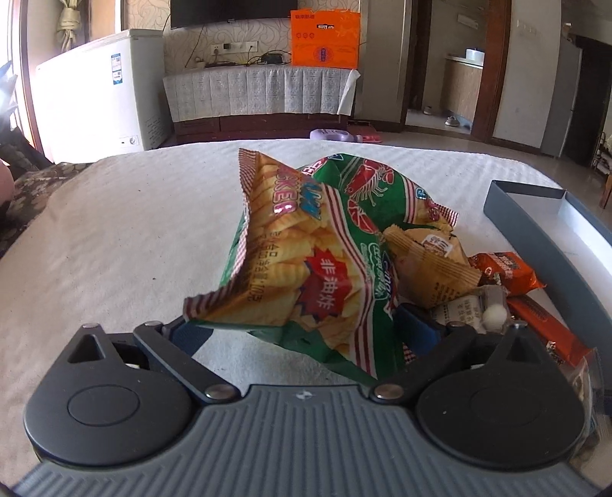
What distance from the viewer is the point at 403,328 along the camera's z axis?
0.12m

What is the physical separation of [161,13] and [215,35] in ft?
1.77

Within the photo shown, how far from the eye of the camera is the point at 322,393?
6.0 cm

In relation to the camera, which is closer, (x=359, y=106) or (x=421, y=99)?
(x=359, y=106)

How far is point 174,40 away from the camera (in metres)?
1.64

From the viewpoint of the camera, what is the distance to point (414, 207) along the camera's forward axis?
19.4 centimetres

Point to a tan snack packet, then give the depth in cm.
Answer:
(432,255), 15.2 cm

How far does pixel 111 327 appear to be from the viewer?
16.3 cm

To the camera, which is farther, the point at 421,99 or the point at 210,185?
the point at 421,99

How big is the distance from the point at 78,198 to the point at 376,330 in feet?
1.35

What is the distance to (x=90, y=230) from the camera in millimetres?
251

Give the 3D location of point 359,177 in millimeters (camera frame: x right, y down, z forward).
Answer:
(38, -44, 199)

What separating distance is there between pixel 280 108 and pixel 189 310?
1827 mm

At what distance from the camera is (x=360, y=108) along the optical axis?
2.09 meters

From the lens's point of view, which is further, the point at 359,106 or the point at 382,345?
the point at 359,106

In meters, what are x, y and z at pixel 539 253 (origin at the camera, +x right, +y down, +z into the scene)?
(0.225, 0.014, 0.209)

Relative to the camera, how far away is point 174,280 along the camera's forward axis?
20.4cm

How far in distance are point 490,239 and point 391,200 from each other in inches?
5.90
